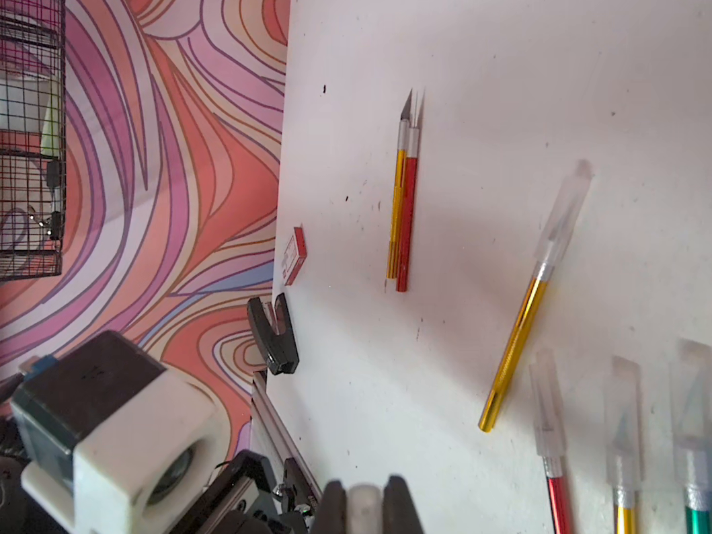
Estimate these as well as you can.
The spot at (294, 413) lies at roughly 58.3 cm from the camera.
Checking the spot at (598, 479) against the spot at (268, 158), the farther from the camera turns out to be the spot at (268, 158).
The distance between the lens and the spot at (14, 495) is 18.7 cm.
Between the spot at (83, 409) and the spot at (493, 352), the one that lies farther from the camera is the spot at (493, 352).
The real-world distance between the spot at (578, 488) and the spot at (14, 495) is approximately 24.2 cm.
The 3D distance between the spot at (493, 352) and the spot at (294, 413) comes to 37.6 cm.
